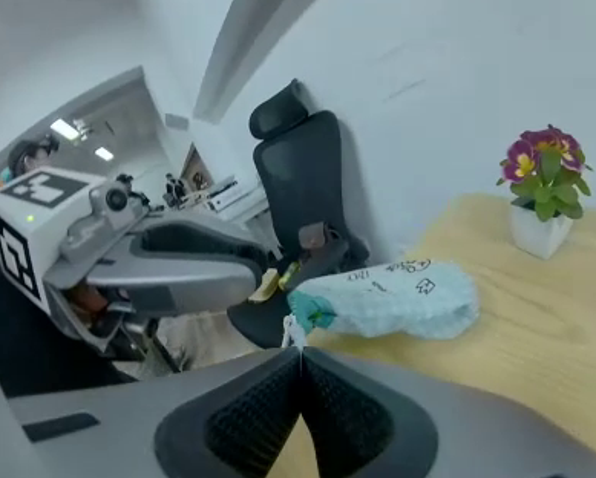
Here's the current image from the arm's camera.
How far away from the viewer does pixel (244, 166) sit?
186.5 cm
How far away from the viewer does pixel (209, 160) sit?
205.4 cm
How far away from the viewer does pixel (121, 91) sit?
256.4 cm
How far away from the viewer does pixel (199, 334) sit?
176.2 cm
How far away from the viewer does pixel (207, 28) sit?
75.6 cm
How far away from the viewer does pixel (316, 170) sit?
85.6 cm
